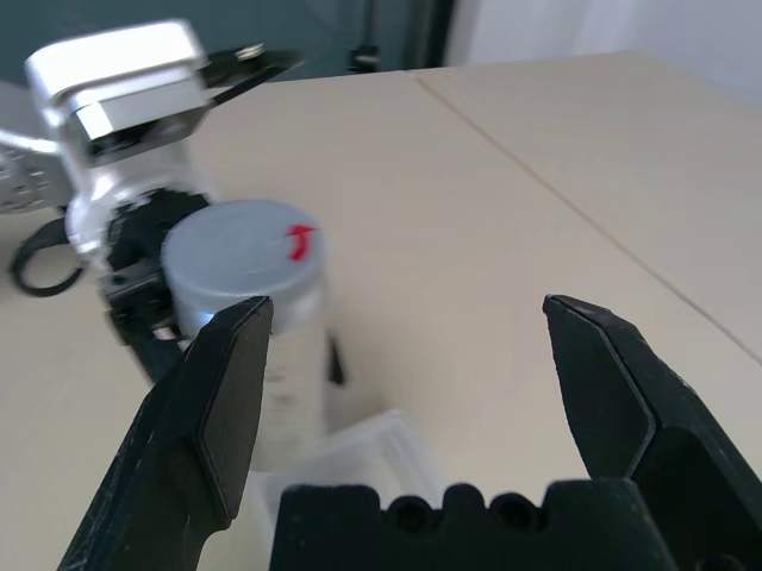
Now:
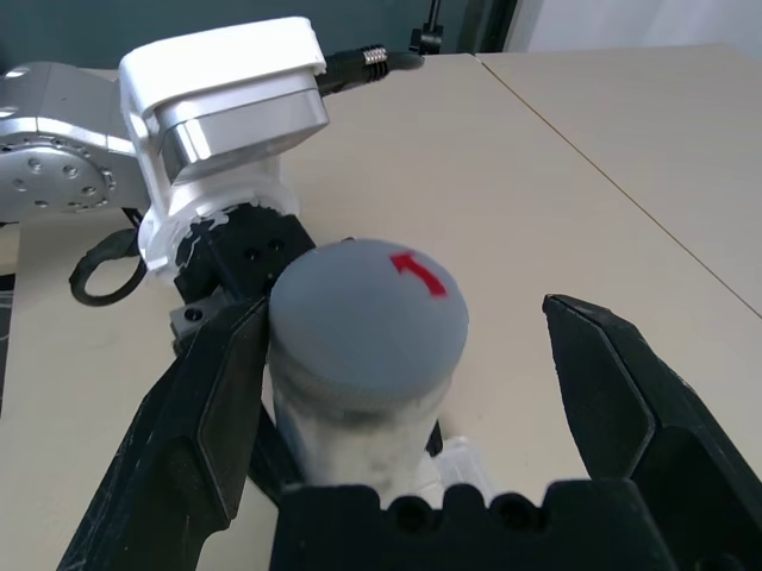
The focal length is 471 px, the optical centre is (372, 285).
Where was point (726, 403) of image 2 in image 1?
hidden
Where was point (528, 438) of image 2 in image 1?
[471, 410]
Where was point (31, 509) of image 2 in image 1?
out of view
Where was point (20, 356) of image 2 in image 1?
out of view
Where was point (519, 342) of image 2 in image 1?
[462, 325]
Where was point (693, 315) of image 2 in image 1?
[624, 291]
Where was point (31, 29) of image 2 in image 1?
out of view
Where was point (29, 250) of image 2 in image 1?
out of view
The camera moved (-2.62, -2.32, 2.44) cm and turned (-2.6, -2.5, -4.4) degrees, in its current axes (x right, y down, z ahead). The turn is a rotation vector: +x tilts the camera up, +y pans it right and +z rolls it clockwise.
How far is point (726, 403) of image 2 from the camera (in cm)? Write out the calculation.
Same point in image 1: hidden, so can't triangulate
Depth ≈ 36.7 cm
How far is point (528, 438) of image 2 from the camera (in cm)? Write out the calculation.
Same point in image 1: (471, 410)
Lens distortion: small
With the camera's turn undone = (471, 410) rotated by (2.6, 2.5, 4.4) degrees = (482, 396)
Shift in x = 482 - 528 = -46 px
Pixels from centre = 482 - 372 = 110 px
Depth = (focal length · move right - pixels from centre · move ahead) / shift = (471 · (-2.62) - 110 · 2.44) / (-46) = (-1234.02 - 268.4) / (-46) = -1502.42 / (-46) = 32.7 cm
